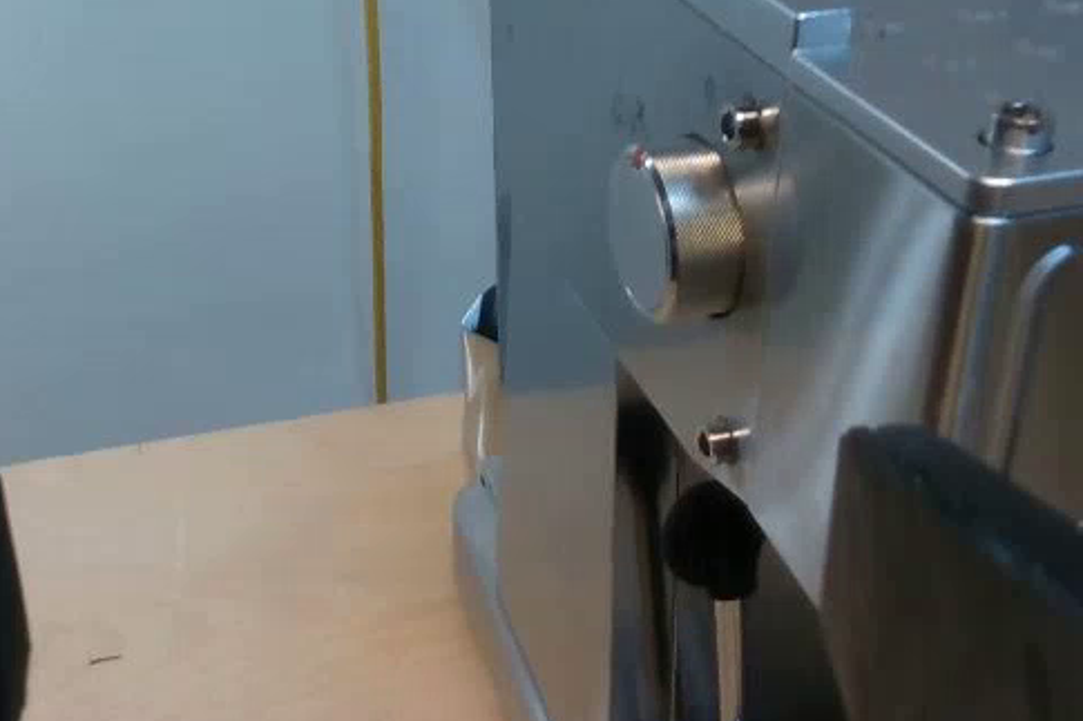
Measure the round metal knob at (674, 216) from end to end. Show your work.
True span ≈ 3.4 cm
Edges: (666, 153), (688, 319)
Apparent span = √((688 − 666)² + (319 − 153)²) = 167 px
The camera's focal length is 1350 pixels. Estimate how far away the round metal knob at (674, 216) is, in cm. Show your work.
Distance from the camera = focal length × true span / apparent span = 1350 × 3.4 / 167 = 27.5 cm
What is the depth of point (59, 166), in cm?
108.7
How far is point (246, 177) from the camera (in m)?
1.125
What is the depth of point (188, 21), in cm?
106.1
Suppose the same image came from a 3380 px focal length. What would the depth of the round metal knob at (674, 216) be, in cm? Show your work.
Distance from the camera = focal length × true span / apparent span = 3380 × 3.4 / 167 = 68.8 cm
